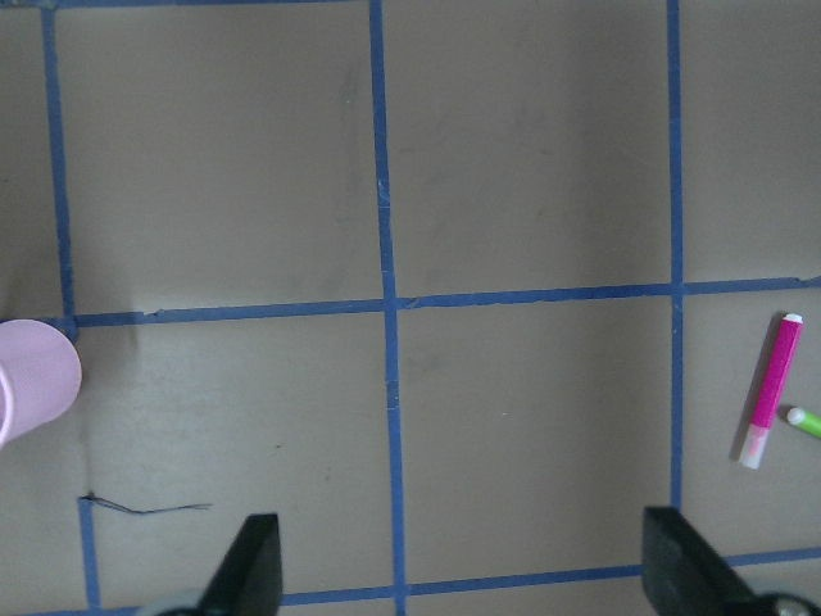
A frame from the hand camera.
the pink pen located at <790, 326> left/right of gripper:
Right.
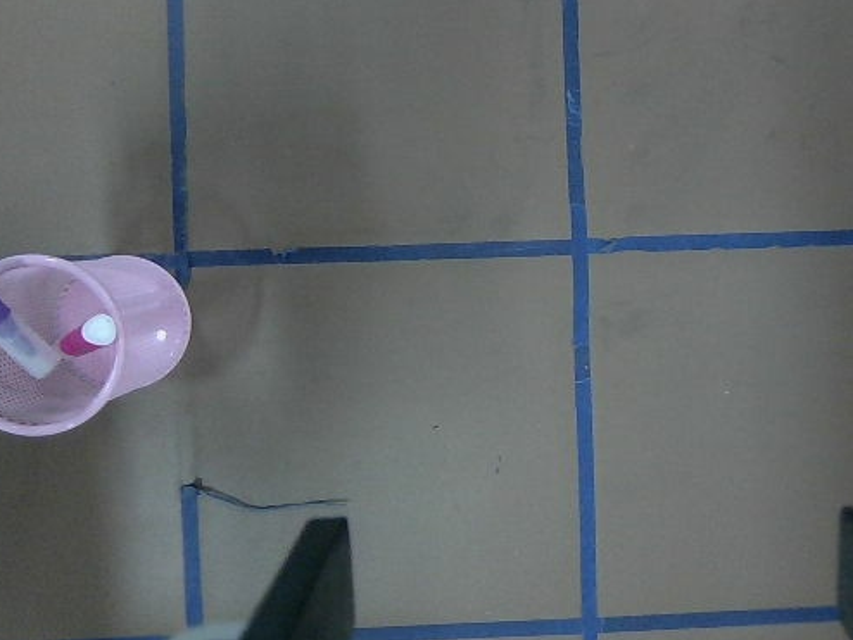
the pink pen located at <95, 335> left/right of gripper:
Left.
